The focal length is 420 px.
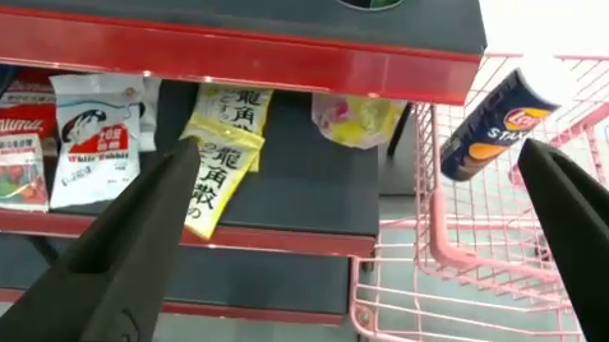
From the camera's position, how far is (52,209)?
66.4cm

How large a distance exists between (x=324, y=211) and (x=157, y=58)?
0.422m

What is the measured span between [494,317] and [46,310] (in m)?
1.237

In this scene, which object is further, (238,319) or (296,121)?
(238,319)

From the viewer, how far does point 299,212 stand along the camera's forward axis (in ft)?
2.202

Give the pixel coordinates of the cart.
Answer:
(429, 255)

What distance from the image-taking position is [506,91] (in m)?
0.458

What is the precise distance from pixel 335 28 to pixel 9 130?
0.611 metres

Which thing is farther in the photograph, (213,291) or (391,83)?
(213,291)

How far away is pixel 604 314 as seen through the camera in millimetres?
82

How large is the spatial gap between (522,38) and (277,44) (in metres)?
1.758

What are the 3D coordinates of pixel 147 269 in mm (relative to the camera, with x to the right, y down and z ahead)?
(-32, 20, 88)

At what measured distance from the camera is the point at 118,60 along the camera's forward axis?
0.305 metres

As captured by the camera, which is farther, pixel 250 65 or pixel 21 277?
pixel 21 277

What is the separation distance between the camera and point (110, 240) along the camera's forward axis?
8.4 centimetres

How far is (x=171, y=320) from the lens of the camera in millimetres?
1070

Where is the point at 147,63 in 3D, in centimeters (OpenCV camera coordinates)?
(-11.1, -7.7, 30.5)

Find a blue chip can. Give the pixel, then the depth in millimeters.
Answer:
(496, 121), 486 millimeters

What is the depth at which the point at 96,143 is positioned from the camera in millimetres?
671
